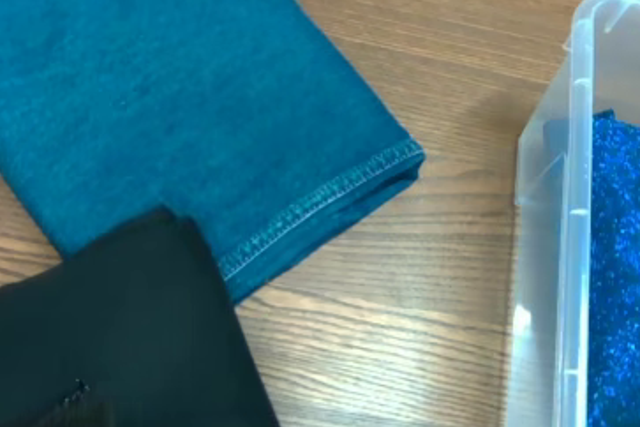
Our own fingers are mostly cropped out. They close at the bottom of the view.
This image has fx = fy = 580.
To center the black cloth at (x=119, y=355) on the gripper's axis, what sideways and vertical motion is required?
13.1 cm left / 11.7 cm down
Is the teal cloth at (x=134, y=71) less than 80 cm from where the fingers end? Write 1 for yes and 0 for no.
1
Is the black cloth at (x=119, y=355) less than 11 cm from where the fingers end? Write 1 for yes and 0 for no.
0
